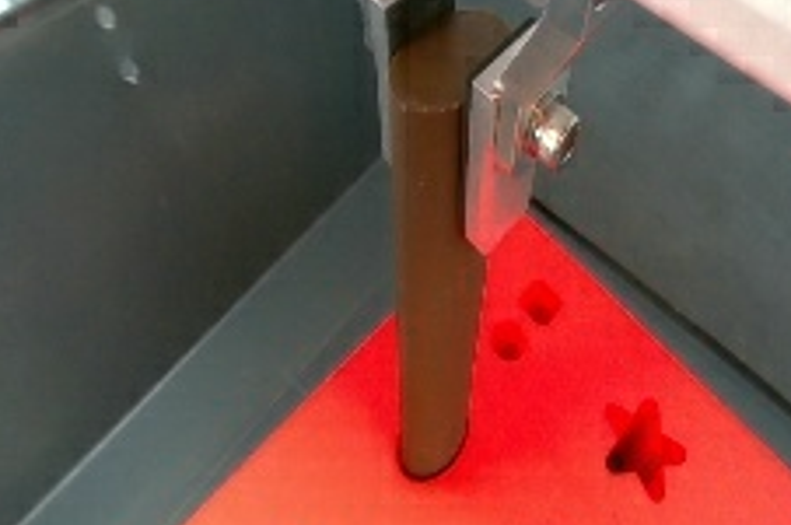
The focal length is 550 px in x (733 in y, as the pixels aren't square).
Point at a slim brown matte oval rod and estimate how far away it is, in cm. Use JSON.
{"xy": [439, 271], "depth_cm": 14.6}
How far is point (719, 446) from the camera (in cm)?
24.6
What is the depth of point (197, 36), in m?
0.265
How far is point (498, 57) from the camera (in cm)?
11.4
